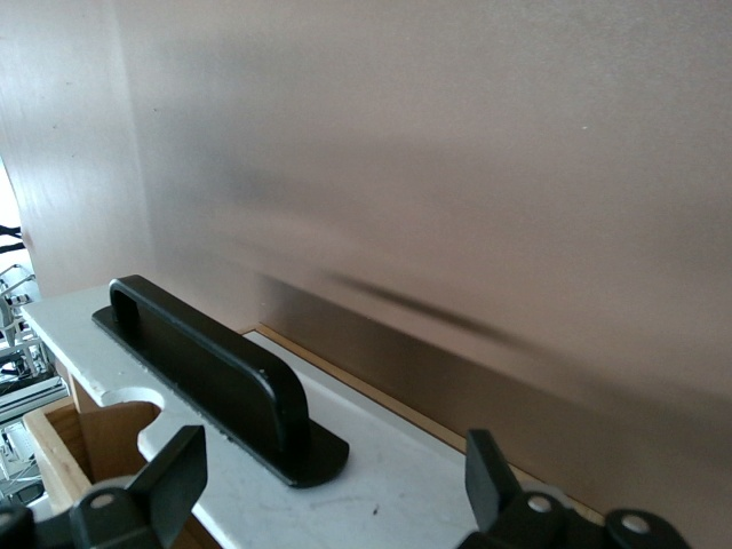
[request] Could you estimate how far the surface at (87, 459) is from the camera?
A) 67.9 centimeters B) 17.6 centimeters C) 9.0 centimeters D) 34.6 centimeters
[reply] D
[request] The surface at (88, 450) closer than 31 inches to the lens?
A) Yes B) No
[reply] A
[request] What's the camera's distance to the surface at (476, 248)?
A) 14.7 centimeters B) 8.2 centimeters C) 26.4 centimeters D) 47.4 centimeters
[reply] C
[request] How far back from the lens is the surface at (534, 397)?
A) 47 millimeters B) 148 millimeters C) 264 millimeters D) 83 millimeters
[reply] C
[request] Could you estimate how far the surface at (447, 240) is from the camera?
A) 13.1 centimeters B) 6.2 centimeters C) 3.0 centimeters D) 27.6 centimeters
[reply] D
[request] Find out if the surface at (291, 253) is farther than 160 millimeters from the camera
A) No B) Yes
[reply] B
